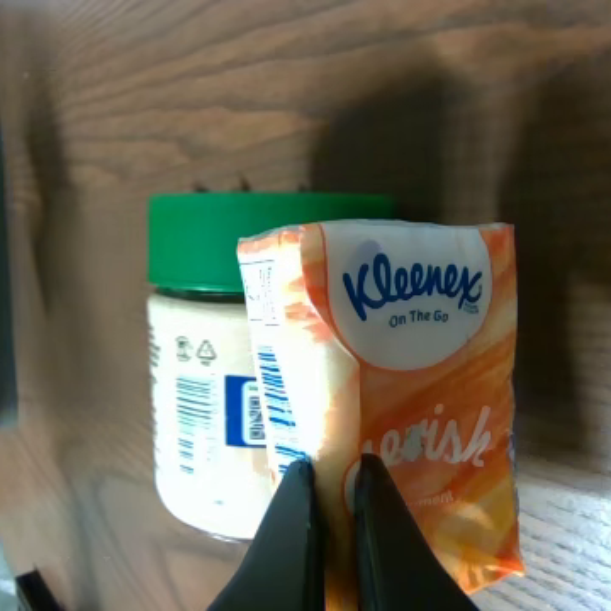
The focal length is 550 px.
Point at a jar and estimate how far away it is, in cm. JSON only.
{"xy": [214, 481], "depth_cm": 12.8}
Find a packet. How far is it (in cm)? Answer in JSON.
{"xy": [384, 296], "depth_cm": 9.3}
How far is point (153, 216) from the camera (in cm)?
13.4
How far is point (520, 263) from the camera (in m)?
0.133
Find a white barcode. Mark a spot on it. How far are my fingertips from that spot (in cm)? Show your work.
Where the fingertips would meet: at (323, 505), depth ≈ 9.5 cm
White barcode: at (196, 401), depth ≈ 12.8 cm
Ahead = object depth - fingertip depth = 12.8 - 9.5 = 3.3 cm
Right of the fingertips ≈ -3.0 cm
Down from the fingertips ≈ -1.2 cm
Total distance = sqrt(ahead^2 + right^2 + down^2) = sqrt(3.3^2 + (-3.0)^2 + (-1.2)^2) = 4.6 cm
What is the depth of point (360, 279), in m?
0.091
